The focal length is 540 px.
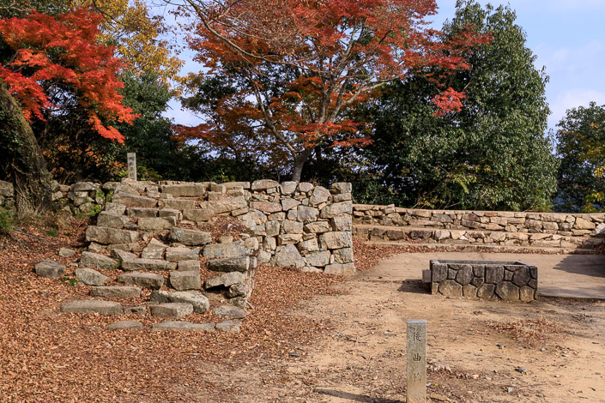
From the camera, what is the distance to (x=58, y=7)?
14.4 meters

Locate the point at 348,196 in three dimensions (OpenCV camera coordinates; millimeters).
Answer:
(989, -92, 11310)

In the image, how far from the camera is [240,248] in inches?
353

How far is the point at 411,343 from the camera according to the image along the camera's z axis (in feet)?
15.4

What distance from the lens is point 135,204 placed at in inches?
390

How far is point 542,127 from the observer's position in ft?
50.8

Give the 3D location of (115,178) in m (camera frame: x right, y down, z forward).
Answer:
(-4.68, -0.55, 13.89)

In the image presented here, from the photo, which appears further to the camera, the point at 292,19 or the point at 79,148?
the point at 79,148

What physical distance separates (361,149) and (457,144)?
106 inches

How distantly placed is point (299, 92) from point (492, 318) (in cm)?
865

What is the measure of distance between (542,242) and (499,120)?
3.61 meters

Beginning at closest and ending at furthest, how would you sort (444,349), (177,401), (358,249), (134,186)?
(177,401)
(444,349)
(134,186)
(358,249)

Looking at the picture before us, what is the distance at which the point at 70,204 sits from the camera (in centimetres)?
1183

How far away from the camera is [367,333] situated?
696 cm

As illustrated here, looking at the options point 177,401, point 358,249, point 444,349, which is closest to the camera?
point 177,401

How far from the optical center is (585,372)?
5596mm

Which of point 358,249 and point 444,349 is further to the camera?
point 358,249

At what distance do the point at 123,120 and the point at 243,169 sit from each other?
3794mm

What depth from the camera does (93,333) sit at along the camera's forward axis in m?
6.21

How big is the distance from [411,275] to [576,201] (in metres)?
9.85

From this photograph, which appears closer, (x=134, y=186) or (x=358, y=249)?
(x=134, y=186)

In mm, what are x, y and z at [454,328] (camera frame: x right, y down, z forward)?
(2099, 1759, 7205)

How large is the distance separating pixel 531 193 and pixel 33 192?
41.8 ft
